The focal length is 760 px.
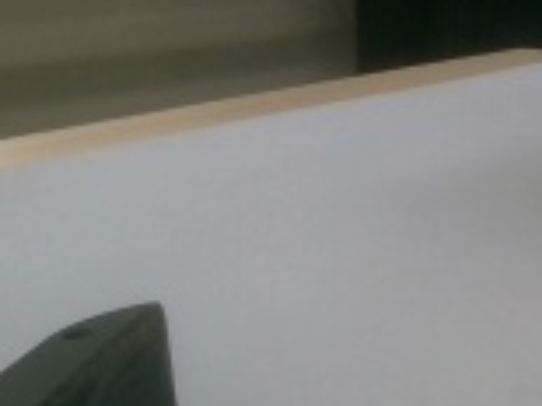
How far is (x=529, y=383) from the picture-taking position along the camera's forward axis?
245 millimetres

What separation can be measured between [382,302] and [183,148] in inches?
7.42

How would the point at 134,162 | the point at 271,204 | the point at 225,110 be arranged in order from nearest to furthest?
the point at 271,204, the point at 134,162, the point at 225,110

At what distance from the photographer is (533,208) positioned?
1.222 feet

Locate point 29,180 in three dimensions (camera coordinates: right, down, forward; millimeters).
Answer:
(-116, -10, 418)

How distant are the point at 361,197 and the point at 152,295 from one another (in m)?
0.125

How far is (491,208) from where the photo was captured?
0.374m

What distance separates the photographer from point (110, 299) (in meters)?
0.313

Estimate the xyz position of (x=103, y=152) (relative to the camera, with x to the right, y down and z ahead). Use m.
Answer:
(-0.087, -0.026, 0.448)

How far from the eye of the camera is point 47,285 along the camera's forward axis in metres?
0.324

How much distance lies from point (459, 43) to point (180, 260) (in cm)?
124.9

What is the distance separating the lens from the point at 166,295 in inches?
12.29

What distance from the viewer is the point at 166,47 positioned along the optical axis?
172.4 cm

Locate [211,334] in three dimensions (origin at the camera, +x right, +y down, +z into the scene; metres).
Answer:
(-0.021, 0.048, 0.286)

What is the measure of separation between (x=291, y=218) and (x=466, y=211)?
0.086 metres

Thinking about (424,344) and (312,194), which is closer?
(424,344)

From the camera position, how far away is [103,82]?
5.485ft

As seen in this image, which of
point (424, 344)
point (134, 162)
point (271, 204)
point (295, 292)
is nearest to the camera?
point (424, 344)

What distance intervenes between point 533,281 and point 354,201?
0.360 ft

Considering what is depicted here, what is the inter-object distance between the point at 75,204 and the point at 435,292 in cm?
18.1

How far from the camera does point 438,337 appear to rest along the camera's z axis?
274 mm

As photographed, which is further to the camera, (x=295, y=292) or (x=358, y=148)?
(x=358, y=148)

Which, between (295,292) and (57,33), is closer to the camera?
(295,292)
